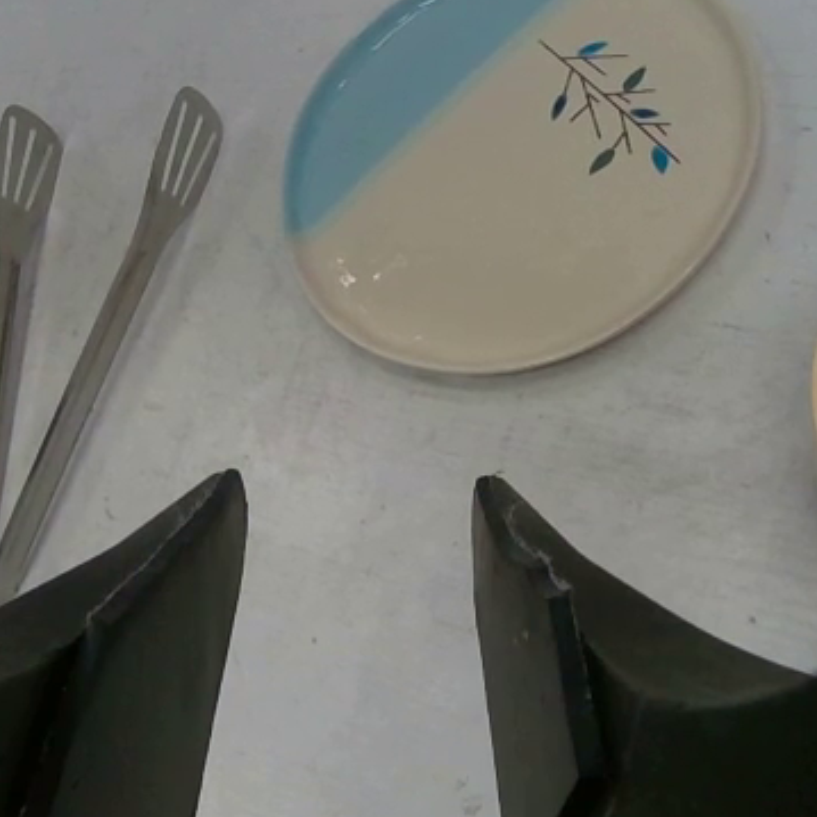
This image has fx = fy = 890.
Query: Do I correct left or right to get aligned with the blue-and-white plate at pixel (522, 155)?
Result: right
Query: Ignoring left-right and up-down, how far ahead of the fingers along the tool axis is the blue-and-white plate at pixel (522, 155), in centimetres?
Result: about 23.7 centimetres
